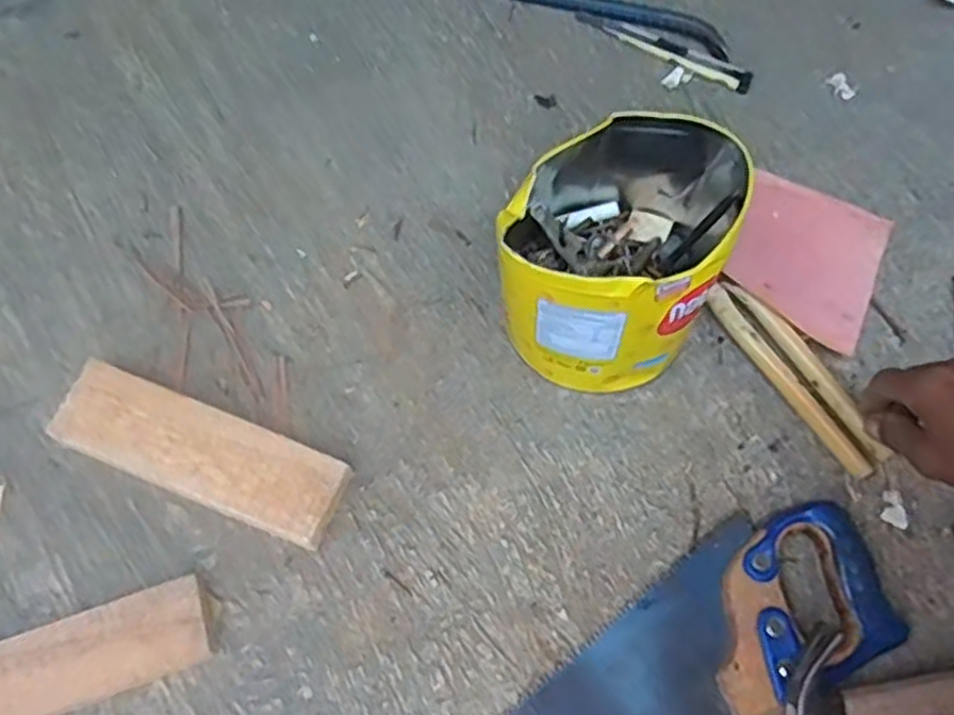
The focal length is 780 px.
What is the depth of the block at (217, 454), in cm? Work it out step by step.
Endpoints: (66, 395), (334, 510)
Real size ≈ 21.4 cm
Apparent size = sqrt((334 - 66)^2 + (510 - 395)^2) = 292 px
Depth = focal length * real size / apparent size = 780 * 21.4 / 292 = 57.2 cm
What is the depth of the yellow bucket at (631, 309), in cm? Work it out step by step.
Endpoints: (624, 111), (624, 391)
Real size ≈ 20.6 cm
Apparent size = 391 - 111 = 280 px
Depth = focal length * real size / apparent size = 780 * 20.6 / 280 = 57.4 cm
